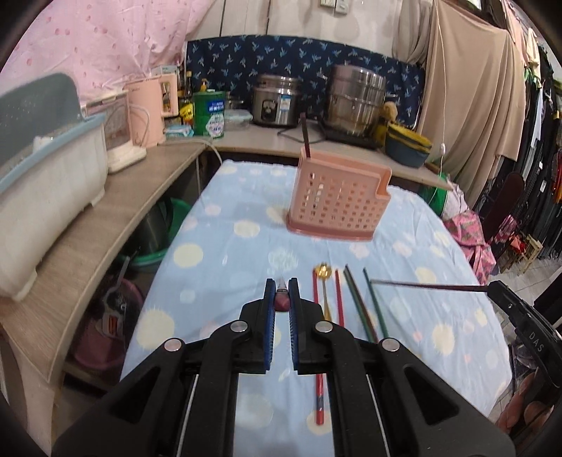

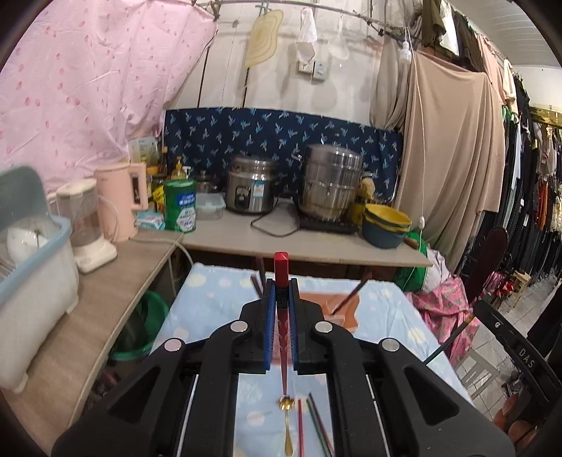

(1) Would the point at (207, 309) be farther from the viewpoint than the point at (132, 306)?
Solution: Yes
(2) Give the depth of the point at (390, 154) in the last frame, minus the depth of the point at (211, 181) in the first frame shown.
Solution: 59.2 cm
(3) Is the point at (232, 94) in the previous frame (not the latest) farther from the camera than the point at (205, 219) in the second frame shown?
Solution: Yes
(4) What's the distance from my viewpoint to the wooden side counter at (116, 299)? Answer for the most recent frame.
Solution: About 36.1 cm
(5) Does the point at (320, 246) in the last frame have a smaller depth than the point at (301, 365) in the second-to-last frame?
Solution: No
